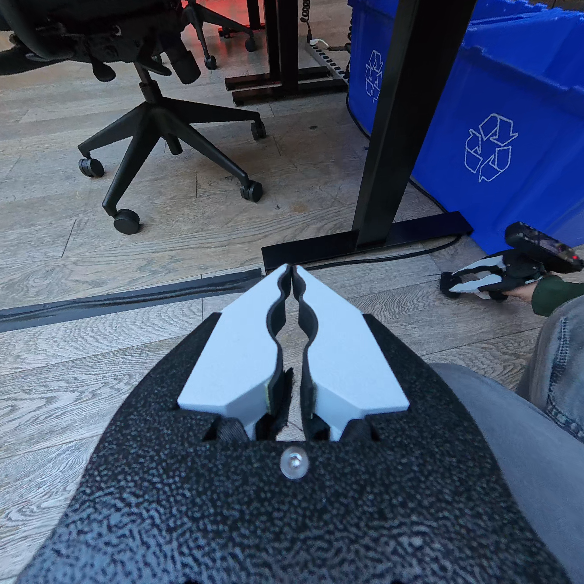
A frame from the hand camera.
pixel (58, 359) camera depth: 53.8 cm
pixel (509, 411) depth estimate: 17.3 cm
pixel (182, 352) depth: 7.9 cm
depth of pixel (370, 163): 47.1 cm
